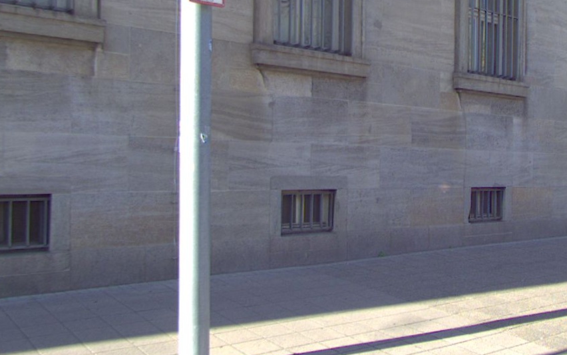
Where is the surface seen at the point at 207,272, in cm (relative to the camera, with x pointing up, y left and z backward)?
(-100, 80, -747)

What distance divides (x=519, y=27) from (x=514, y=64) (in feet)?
1.86

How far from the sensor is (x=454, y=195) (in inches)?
376

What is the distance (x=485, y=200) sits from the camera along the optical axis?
33.6ft

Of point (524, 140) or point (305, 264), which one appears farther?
point (524, 140)

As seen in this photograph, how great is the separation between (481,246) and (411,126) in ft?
6.72

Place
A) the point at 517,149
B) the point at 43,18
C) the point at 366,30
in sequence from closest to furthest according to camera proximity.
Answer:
the point at 43,18 < the point at 366,30 < the point at 517,149

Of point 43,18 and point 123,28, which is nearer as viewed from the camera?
point 43,18

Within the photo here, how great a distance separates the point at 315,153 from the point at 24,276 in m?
3.45

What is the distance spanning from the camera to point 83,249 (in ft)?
22.5

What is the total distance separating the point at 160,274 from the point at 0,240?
1520 millimetres

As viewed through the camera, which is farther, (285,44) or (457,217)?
(457,217)

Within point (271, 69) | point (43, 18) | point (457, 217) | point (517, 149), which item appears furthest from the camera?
point (517, 149)

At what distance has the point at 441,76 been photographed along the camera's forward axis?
932 centimetres

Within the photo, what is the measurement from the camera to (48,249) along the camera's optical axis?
6753 millimetres

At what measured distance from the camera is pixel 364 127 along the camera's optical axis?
8636 mm

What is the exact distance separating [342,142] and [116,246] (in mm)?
3009

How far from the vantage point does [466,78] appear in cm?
950

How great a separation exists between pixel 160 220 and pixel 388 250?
3.19 meters

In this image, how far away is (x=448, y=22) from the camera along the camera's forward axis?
30.8 feet

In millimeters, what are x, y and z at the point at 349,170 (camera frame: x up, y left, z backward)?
(82, -864, -8534)

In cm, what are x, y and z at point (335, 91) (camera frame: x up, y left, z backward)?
(105, -67, -839)

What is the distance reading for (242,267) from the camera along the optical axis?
25.3ft
